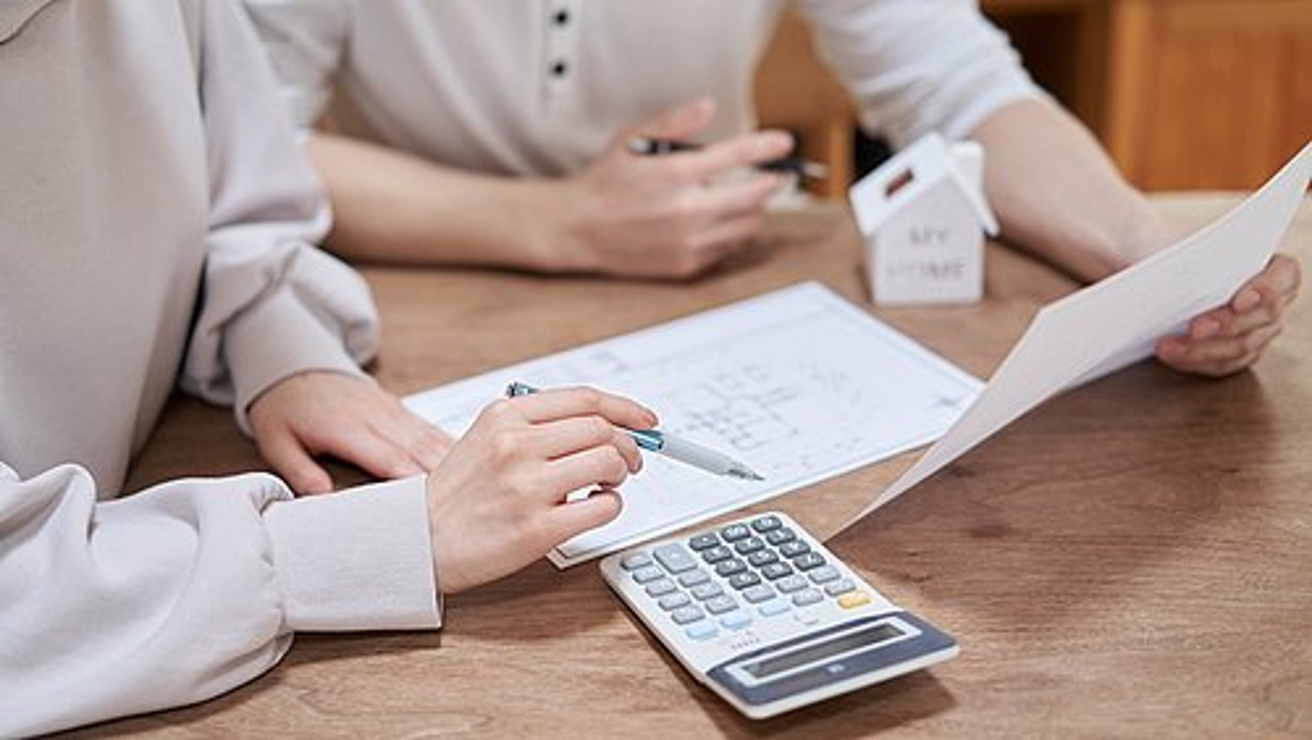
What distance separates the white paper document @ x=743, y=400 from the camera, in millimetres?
1352
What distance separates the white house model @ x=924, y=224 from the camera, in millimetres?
1465
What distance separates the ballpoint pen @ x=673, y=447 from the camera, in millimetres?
1207
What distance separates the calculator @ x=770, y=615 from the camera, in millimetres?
1124
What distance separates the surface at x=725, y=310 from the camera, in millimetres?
1477
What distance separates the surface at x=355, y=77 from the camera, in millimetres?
1664
